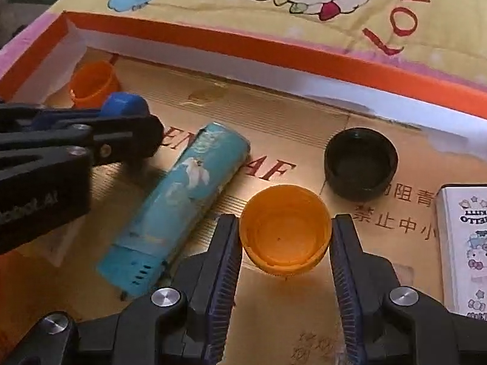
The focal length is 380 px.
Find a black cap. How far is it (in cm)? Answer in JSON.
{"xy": [360, 161], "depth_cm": 15.2}
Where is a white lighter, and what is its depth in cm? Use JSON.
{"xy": [475, 251], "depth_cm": 12.0}
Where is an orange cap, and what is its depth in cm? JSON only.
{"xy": [285, 226], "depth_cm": 12.2}
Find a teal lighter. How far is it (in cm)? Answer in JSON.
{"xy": [174, 205], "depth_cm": 13.8}
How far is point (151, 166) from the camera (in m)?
0.164
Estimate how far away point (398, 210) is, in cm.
14.5
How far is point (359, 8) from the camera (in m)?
0.230
